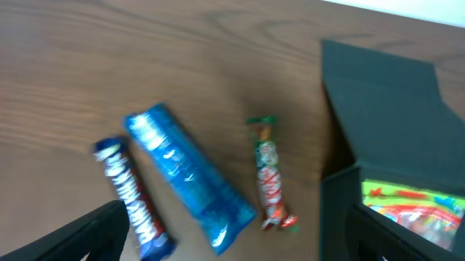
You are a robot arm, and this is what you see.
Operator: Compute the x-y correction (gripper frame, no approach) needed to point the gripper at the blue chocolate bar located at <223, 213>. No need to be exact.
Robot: Left: 10 millimetres, then down: 106 millimetres.
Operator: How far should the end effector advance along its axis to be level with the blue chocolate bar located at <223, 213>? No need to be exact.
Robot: 104 millimetres.
